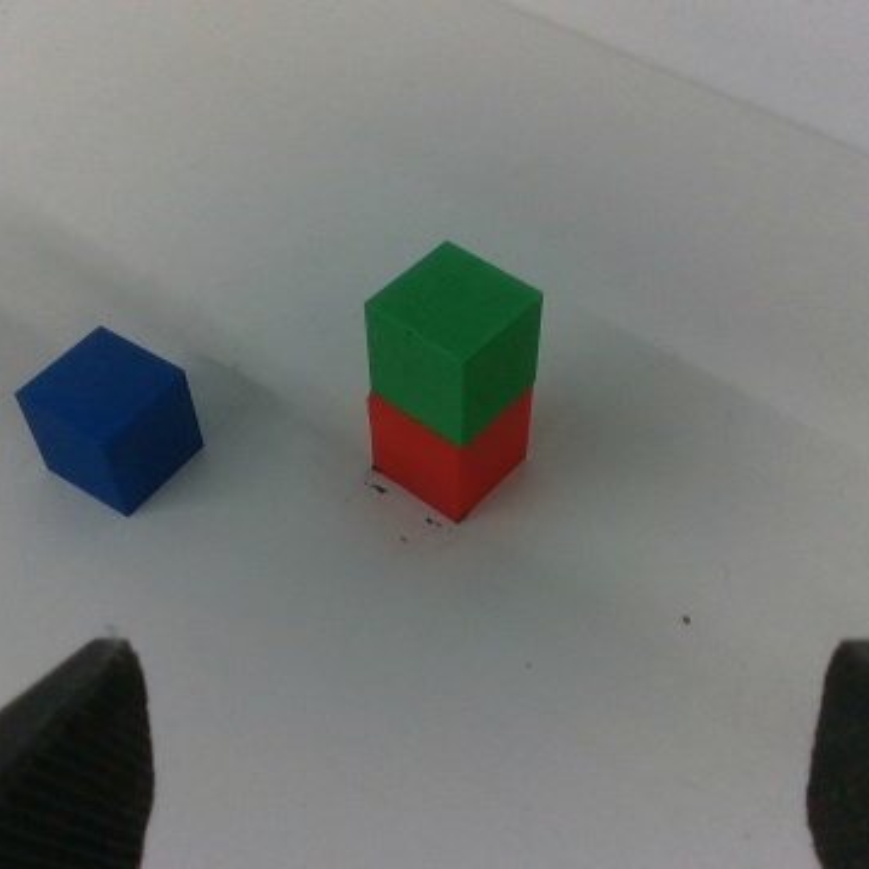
[request] After a 0.72 meters push forward along its pointing axis, is the end effector still shy of the green cube near (452, 322)?
[A] Yes
[B] No
[reply] B
[request] In which direction and by how much should the end effector translate sideways to align with the blue cube near (109, 409)?
[A] left: 0.135 meters
[B] right: 0.135 meters
[reply] A
[request] Are the gripper and the green cube near (452, 322) aligned to within 0.05 meters?
[A] Yes
[B] No
[reply] A
